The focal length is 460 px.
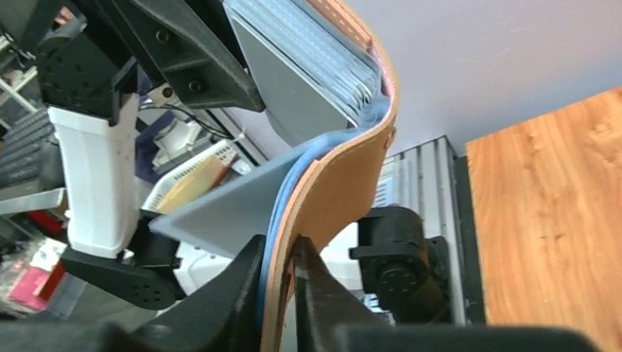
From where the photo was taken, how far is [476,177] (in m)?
0.64

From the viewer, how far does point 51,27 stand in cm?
58.8

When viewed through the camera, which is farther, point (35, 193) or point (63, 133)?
point (35, 193)

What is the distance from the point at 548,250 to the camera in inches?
19.54

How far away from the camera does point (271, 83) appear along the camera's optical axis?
181 millimetres

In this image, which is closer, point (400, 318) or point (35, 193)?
point (400, 318)

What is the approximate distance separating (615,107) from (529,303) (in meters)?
0.29

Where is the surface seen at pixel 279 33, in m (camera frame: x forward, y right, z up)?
(0.165, -0.011, 0.051)

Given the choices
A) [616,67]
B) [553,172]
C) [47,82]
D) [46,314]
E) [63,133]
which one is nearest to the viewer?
[47,82]

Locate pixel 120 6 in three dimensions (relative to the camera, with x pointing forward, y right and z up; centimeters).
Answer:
(21.4, -9.0, 8.0)

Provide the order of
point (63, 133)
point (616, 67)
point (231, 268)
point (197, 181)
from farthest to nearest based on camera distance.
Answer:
point (197, 181) > point (616, 67) > point (63, 133) > point (231, 268)

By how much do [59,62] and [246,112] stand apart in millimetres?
453

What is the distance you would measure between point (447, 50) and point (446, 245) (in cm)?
27.2

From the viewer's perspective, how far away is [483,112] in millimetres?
696

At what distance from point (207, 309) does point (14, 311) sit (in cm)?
369.4

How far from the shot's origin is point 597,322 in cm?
41.8

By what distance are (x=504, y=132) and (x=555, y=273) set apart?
0.830ft

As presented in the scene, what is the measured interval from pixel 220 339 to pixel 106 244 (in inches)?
16.77

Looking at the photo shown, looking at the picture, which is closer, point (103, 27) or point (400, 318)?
point (103, 27)

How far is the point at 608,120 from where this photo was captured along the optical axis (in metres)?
0.57

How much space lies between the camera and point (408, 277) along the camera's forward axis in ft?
1.41

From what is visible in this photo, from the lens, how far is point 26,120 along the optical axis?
2.408 ft

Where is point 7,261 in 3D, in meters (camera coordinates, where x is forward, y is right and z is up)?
(3.409, -2.328, -0.657)
